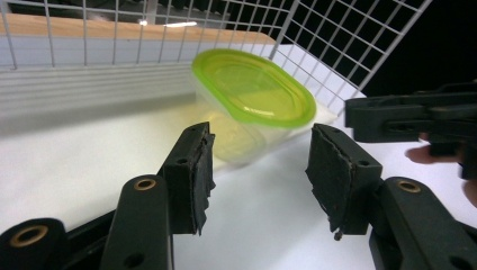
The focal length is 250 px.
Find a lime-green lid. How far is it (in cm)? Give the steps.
Pixel: (263, 98)
Edge pixels: (203, 53), (300, 125)
Size in the image = sqrt((300 - 203)**2 + (125 - 53)**2) = 121 px
Physical size ~ 9.7 cm
Depth = focal length * physical size / size in the image = 250 * 9.7 / 121 = 20.0 cm
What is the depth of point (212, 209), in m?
0.19
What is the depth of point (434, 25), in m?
0.55
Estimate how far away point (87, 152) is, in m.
0.17
